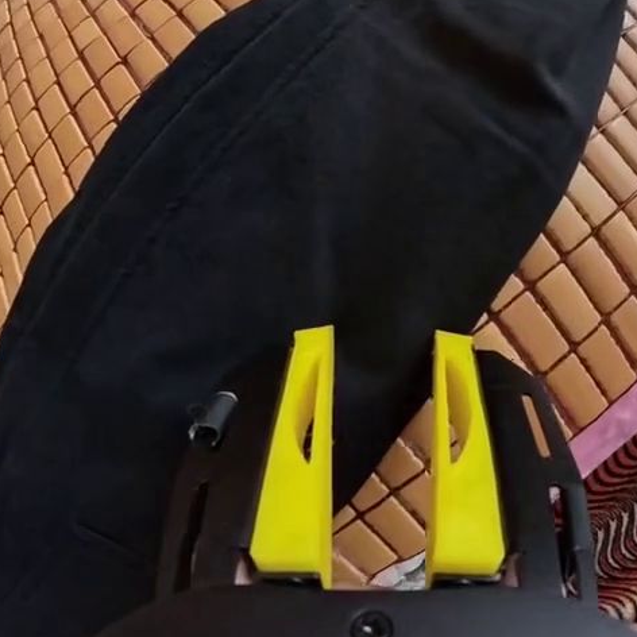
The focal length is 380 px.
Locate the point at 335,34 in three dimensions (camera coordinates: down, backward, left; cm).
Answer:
(-16.4, -18.6, -0.3)

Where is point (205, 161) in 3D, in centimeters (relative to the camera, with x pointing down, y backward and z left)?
(-8.5, -19.6, 6.3)

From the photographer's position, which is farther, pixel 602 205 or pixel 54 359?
pixel 54 359

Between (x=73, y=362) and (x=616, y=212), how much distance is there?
12.85 inches

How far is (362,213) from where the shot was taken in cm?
18.3

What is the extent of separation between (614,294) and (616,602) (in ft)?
0.855

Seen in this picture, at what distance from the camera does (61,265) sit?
208 mm

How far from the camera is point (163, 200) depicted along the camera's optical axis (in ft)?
0.654

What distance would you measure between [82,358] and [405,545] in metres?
0.219

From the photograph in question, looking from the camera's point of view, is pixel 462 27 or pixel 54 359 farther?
pixel 54 359

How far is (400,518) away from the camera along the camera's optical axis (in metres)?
0.197

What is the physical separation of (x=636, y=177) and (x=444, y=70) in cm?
12.9

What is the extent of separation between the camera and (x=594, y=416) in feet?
0.565

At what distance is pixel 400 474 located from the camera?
0.644 feet

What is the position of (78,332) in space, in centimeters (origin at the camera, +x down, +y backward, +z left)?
(0.7, -20.5, 14.3)

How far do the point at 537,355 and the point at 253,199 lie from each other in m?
0.171

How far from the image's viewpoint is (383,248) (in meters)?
0.180

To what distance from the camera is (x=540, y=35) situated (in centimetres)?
16.1

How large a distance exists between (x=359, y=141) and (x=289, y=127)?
0.038 metres

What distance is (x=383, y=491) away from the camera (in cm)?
19.8
